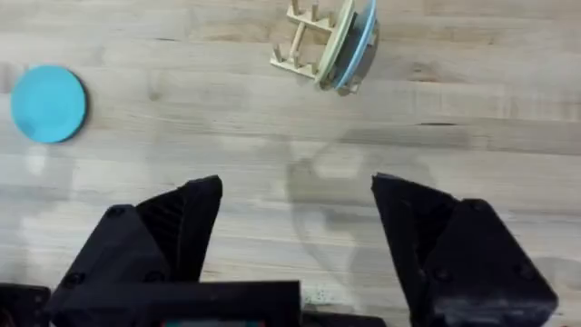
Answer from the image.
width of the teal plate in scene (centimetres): 11.9
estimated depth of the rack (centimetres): 46.9
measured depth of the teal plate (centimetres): 49.2
